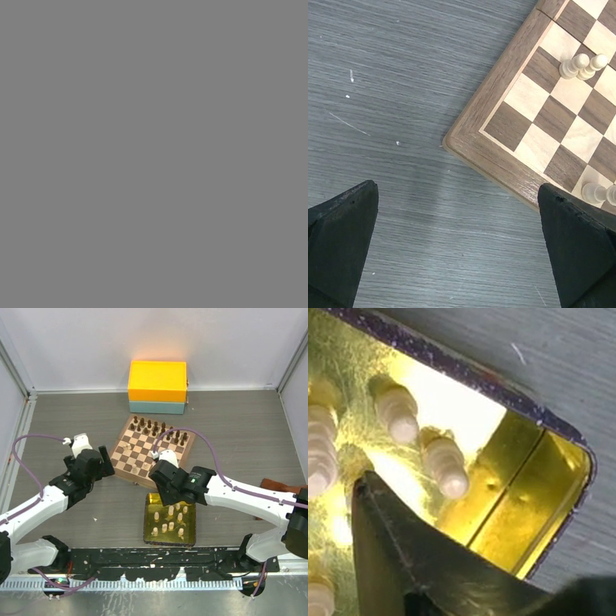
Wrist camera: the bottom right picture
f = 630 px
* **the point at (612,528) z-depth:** 12 inches
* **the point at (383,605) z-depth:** 4 inches
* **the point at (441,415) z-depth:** 10 inches
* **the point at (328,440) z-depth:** 9 inches
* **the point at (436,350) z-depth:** 8 inches
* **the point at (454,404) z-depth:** 10 inches
